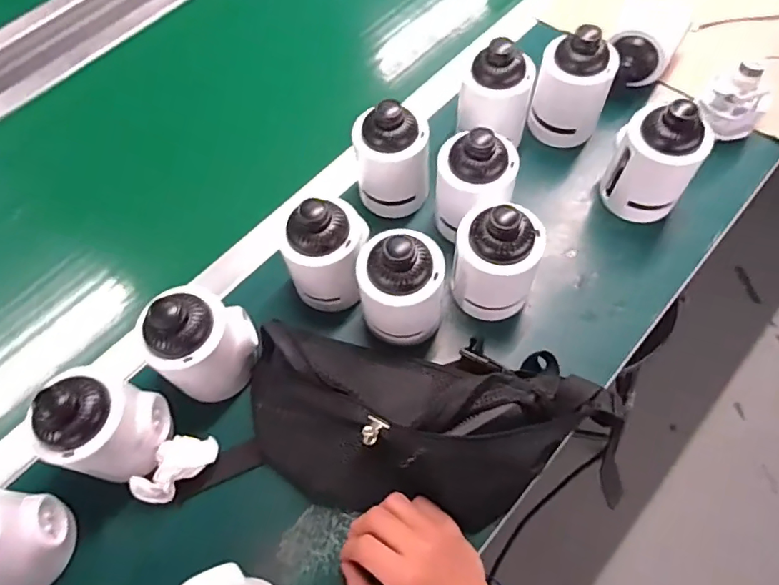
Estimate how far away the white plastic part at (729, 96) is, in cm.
58.1
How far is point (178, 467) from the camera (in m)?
0.440
